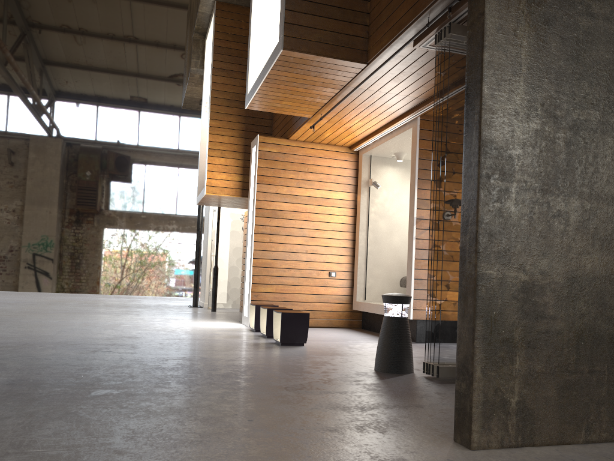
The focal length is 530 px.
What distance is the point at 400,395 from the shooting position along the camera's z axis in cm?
371

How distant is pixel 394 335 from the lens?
15.2ft

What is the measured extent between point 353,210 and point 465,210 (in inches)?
250

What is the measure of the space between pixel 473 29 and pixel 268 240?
240 inches

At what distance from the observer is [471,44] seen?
8.86 ft

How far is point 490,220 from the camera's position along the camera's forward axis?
102 inches

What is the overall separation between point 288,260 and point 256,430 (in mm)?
6026

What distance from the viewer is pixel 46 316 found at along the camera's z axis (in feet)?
28.1

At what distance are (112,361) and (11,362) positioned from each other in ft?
2.53

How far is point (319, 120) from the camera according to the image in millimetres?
7363

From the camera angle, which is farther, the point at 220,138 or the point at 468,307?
the point at 220,138

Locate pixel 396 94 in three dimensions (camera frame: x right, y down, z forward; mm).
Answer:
(1077, -1963, 6422)

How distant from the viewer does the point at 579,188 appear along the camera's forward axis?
2.75 meters

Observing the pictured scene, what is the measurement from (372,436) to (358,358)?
9.01ft

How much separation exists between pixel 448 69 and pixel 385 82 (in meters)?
1.67

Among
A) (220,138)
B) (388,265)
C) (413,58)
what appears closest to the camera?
(413,58)

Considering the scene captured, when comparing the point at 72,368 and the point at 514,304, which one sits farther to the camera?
the point at 72,368

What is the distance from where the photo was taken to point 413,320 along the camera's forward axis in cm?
729

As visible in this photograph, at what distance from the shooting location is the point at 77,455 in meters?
2.20

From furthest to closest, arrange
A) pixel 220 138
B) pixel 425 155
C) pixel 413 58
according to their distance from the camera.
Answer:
pixel 220 138, pixel 425 155, pixel 413 58

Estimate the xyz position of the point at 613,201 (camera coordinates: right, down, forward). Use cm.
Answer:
(162, -29, 281)

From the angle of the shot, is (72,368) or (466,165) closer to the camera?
(466,165)

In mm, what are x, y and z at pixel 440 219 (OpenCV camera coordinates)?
(1125, -317, 4479)
